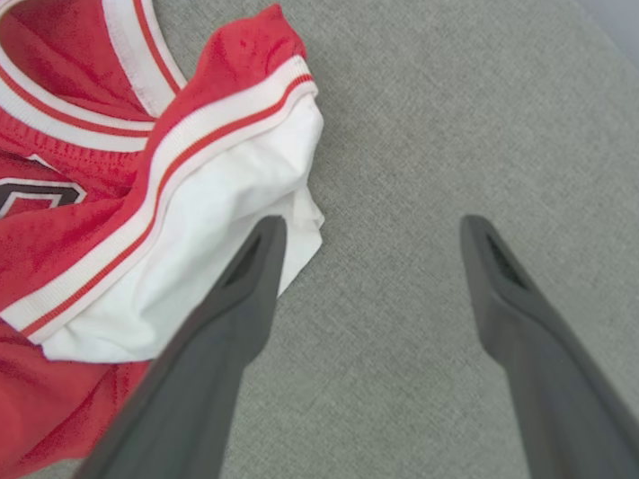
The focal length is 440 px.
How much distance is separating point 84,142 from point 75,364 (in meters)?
0.091

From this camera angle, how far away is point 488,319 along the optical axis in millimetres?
85

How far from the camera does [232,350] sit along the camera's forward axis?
78mm

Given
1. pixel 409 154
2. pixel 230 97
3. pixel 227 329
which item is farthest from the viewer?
pixel 409 154

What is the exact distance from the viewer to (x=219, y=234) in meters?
0.170

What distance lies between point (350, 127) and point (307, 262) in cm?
7.0

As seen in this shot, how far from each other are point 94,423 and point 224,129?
0.134 meters

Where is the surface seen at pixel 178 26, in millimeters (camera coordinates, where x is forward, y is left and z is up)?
(205, 67, 100)

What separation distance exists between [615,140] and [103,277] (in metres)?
0.276

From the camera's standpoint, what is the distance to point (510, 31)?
0.227m

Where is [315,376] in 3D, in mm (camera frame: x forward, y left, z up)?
(222, 1, -67)

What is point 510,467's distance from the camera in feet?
0.780

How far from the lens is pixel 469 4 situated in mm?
224

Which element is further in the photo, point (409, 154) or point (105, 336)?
point (409, 154)

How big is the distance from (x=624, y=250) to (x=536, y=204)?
0.065 meters

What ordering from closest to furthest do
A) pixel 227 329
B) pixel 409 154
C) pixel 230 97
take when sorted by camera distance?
pixel 227 329 < pixel 230 97 < pixel 409 154

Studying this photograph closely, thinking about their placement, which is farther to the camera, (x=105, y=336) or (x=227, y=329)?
(x=105, y=336)

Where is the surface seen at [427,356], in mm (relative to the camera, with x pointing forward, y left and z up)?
(226, -56, -60)

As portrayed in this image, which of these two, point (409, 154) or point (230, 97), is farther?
point (409, 154)

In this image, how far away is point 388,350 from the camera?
224 mm

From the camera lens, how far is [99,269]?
7.34 inches

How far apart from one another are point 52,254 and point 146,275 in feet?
0.136

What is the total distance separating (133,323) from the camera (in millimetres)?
182
